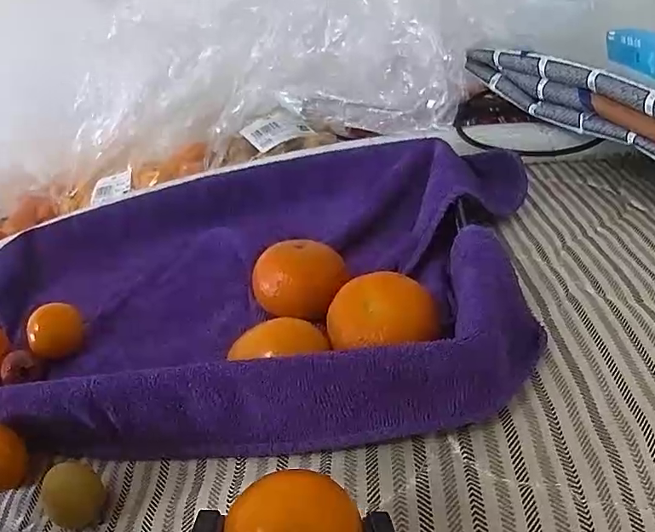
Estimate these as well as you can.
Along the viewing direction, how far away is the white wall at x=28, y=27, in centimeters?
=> 45.8 centimeters
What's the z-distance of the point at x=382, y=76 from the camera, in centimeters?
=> 38.0 centimeters
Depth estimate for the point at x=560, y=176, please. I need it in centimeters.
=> 33.0 centimeters
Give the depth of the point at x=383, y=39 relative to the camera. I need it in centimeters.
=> 37.6 centimeters
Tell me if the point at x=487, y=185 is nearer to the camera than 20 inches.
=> yes
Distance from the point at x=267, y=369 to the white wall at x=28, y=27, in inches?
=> 20.3 inches
